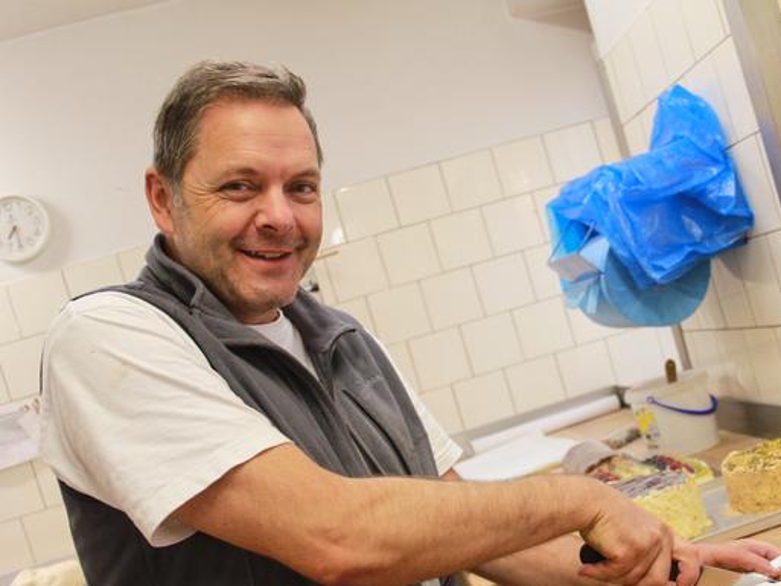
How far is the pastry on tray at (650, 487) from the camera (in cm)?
173.7
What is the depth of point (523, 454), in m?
2.93
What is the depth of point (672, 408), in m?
2.54
